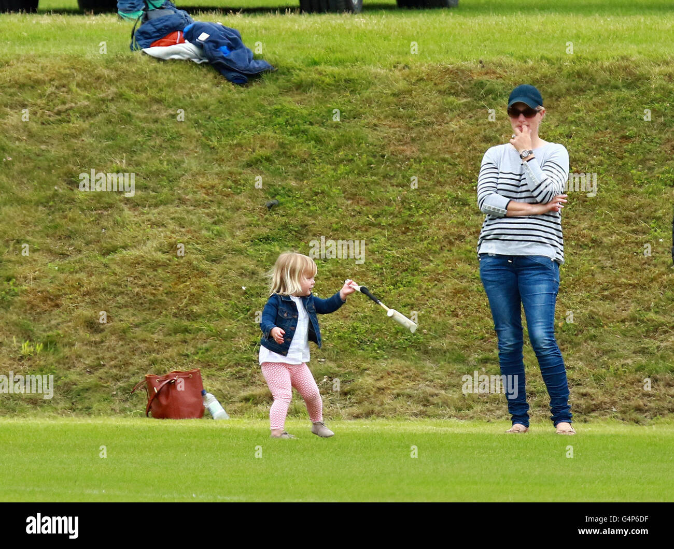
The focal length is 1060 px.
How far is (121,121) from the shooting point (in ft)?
54.9

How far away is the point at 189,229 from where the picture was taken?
14.9 m

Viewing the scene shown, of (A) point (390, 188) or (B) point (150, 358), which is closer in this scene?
(B) point (150, 358)

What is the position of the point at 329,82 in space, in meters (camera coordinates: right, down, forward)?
(-0.13, -3.20, 17.69)

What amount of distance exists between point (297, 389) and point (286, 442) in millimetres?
521

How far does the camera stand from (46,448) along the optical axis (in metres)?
7.99

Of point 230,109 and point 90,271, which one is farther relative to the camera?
point 230,109

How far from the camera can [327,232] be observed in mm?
14906

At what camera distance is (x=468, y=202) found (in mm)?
15375

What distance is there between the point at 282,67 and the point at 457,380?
7.54 metres

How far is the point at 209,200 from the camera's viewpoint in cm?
1545

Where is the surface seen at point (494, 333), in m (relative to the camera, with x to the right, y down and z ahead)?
(1.96, 0.74, 13.23)

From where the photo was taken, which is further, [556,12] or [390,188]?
[556,12]

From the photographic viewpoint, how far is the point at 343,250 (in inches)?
576

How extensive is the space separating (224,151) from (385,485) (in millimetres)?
10714

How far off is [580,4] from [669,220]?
40.9ft

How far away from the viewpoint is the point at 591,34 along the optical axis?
19.4 meters

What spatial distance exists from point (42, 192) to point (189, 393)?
5942 millimetres

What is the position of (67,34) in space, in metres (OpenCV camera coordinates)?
(-5.01, -4.45, 19.73)

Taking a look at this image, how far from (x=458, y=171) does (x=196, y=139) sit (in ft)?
13.4

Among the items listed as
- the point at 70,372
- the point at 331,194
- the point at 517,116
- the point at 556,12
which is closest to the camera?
the point at 517,116

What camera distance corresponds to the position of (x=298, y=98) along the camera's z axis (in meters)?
17.3
